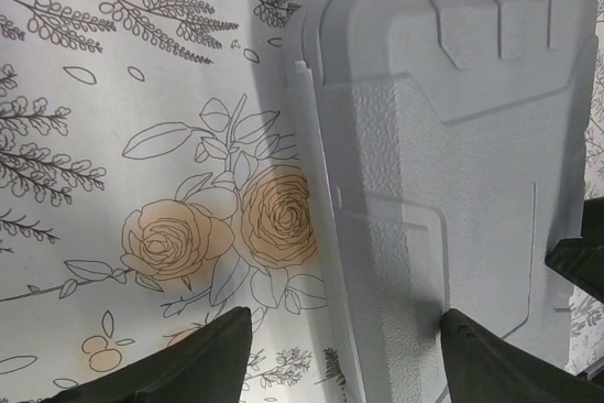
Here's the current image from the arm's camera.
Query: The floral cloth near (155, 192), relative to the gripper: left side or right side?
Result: I'm going with left.
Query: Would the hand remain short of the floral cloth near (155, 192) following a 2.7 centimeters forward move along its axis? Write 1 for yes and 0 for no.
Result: 0
